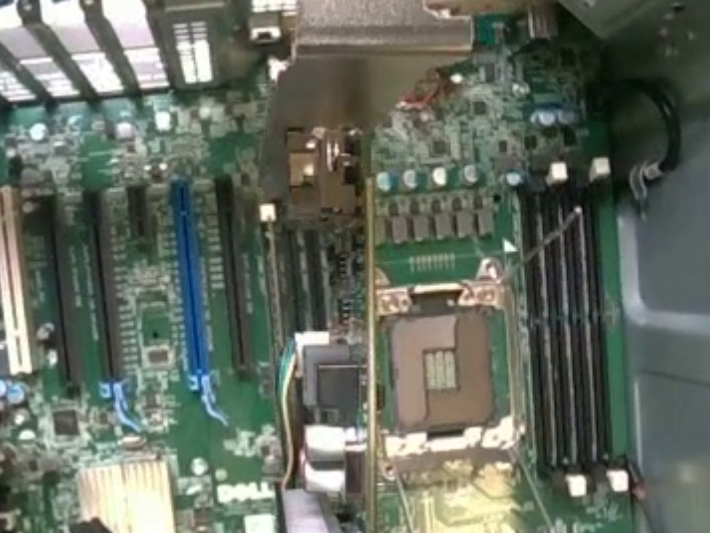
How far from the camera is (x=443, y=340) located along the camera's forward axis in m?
0.385

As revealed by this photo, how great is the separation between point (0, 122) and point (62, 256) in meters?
0.069

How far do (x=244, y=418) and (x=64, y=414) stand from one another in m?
0.086

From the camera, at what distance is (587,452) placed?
0.393 metres

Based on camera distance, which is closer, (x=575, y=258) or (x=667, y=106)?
(x=667, y=106)

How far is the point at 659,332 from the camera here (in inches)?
14.68

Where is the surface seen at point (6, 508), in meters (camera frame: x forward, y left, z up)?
(0.349, 0.166, -0.115)

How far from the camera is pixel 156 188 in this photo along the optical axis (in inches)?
14.44

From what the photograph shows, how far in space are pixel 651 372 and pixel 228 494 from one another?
206 mm

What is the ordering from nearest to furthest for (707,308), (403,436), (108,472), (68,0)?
(68,0), (707,308), (108,472), (403,436)

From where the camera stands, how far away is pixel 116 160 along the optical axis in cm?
36.6

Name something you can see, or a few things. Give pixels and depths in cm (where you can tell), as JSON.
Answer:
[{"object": "large green motherboard", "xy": [156, 350], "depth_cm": 36.5}, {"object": "square silver processor socket", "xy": [439, 368], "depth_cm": 38.5}, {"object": "gpu", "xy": [320, 432]}]

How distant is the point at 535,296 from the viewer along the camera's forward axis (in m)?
0.393

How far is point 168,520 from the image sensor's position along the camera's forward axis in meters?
0.358

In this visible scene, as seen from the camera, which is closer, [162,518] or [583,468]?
[162,518]

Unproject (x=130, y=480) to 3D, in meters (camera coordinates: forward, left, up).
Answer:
(0.357, 0.107, -0.102)

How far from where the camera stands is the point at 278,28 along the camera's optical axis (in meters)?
0.348

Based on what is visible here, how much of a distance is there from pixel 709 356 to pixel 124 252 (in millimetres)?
257
